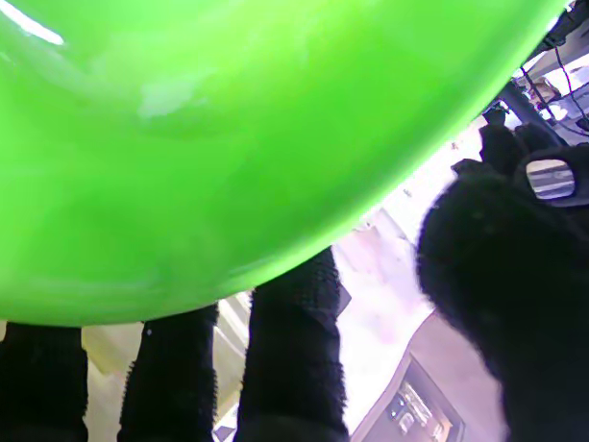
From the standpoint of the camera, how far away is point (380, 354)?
93.8 cm

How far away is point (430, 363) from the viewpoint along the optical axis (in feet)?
3.312

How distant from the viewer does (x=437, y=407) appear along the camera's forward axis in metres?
0.969

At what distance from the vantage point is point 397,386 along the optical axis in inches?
36.76

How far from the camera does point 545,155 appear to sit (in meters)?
0.235

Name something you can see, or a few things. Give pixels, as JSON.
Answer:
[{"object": "green bowl", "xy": [52, 79]}]

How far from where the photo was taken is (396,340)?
3.209ft
